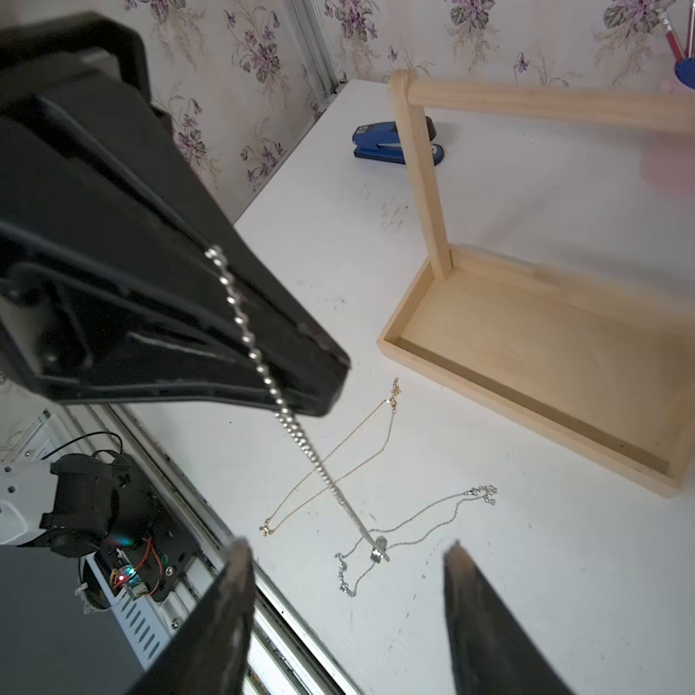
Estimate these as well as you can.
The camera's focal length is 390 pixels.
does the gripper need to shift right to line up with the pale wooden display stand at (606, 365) Yes.
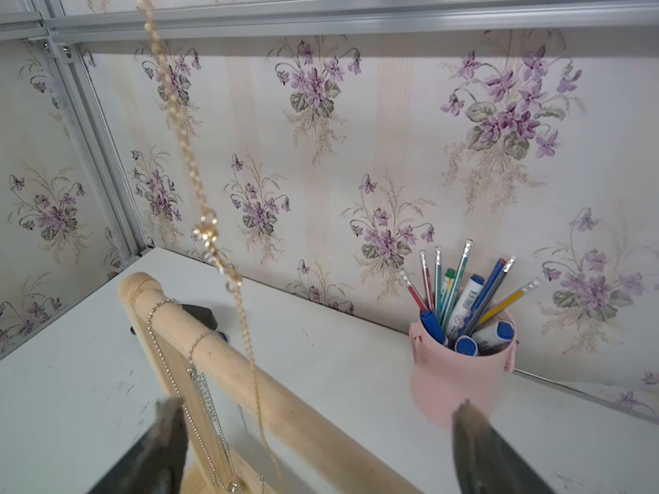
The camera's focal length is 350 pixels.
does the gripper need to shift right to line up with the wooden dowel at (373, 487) Yes.
